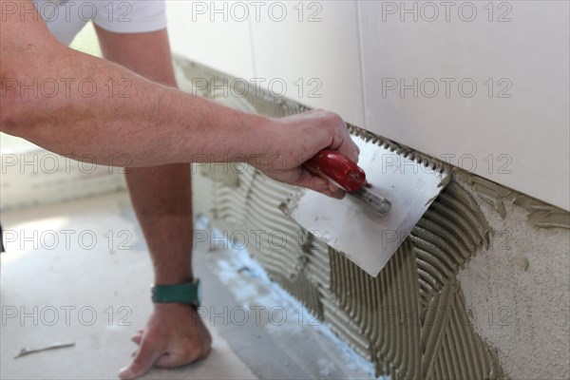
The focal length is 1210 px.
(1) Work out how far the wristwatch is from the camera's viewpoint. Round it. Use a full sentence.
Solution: The wristwatch lies at roughly 1.8 m from the camera.
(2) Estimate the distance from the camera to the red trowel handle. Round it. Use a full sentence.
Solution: The red trowel handle has a depth from the camera of 1.4 m.
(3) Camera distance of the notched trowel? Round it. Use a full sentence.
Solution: Along the camera's viewing axis, the notched trowel is 1.5 m out.
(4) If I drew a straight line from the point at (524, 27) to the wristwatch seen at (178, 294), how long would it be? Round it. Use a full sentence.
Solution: The actual distance between the point at (524, 27) and the wristwatch seen at (178, 294) is close to 0.7 m.
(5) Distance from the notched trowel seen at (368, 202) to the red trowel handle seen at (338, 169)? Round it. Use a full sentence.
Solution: The segment joining the red trowel handle seen at (338, 169) and the notched trowel seen at (368, 202) has a length of 0.1 m.
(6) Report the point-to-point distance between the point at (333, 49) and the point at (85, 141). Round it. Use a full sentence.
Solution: As the crow flies, the point at (333, 49) to the point at (85, 141) is 0.4 m.
